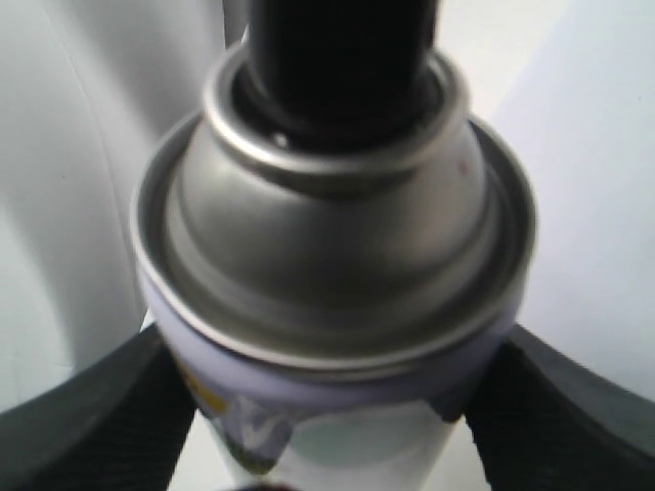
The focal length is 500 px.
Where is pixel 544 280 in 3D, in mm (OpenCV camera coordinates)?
(82, 22, 189)

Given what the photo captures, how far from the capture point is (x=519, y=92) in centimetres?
20.0

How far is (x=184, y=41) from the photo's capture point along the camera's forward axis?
2.214ft

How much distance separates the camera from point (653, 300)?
6.23 inches

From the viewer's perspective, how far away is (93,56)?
627mm

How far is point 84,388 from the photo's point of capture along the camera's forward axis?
7.9 cm

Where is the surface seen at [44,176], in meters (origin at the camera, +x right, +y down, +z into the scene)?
(-0.390, -0.064, 0.706)

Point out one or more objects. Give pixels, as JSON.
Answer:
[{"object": "spray can", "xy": [328, 246]}]

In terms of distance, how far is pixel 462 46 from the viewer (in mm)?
228

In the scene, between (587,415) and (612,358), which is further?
(612,358)

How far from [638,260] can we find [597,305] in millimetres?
20

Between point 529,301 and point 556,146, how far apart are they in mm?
59

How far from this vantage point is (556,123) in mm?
187

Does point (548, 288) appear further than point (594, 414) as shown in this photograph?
Yes

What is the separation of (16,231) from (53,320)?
200 millimetres

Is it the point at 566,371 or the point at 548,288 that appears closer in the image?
the point at 566,371

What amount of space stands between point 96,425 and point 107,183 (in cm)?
75.3

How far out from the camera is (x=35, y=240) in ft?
2.48
